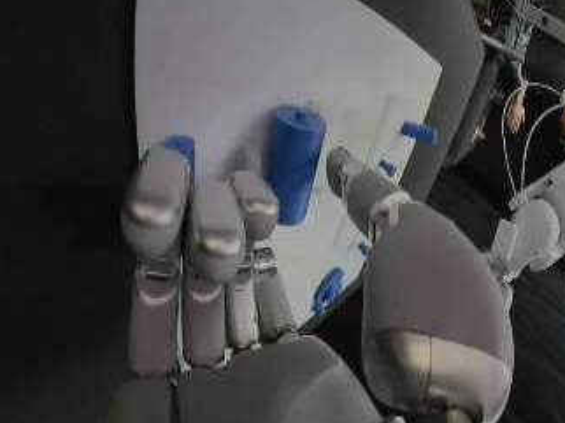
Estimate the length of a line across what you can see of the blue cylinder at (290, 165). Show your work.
Actual span ≈ 3.0 cm
Edges: (268, 161), (315, 170)
Span in pixels = sqrt((315 - 268)^2 + (170 - 161)^2) = 48 px
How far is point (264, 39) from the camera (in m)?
0.11
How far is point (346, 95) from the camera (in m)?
0.18
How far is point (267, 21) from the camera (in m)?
0.11
